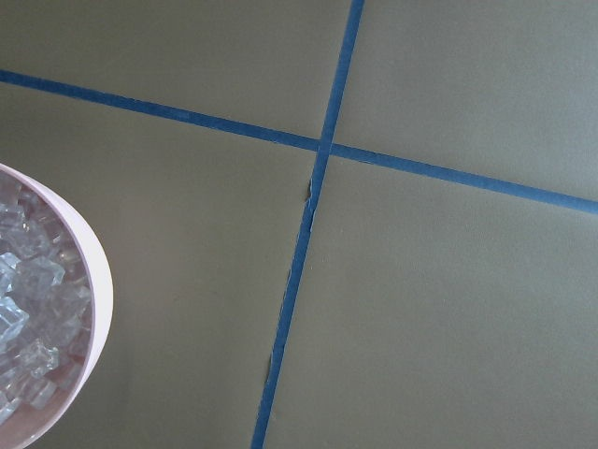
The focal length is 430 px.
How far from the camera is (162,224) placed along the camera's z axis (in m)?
0.364

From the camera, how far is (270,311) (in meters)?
0.365

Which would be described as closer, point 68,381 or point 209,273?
point 68,381

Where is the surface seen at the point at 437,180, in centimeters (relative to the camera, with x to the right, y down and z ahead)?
(11.5, -3.6, 36.2)

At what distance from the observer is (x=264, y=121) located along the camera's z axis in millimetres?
361

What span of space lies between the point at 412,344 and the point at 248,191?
0.190 meters

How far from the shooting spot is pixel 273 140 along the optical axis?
1.188 feet

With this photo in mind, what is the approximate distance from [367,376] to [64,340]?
23.8cm

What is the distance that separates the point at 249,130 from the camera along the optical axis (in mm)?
362

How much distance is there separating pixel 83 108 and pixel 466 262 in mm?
347

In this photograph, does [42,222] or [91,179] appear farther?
[91,179]

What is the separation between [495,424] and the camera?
36.7 cm

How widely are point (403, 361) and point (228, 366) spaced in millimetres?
148

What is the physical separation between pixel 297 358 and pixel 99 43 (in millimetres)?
313

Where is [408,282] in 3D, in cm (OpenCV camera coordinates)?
(9.2, 5.0, 36.4)

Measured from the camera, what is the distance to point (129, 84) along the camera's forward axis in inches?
14.23

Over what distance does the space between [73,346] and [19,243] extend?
0.272 feet

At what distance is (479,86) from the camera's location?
0.360 m

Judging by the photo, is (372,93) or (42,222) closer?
(42,222)

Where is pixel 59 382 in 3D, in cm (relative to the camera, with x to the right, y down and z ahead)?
(-17.5, 11.5, 31.2)

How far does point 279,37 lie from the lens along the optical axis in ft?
1.179
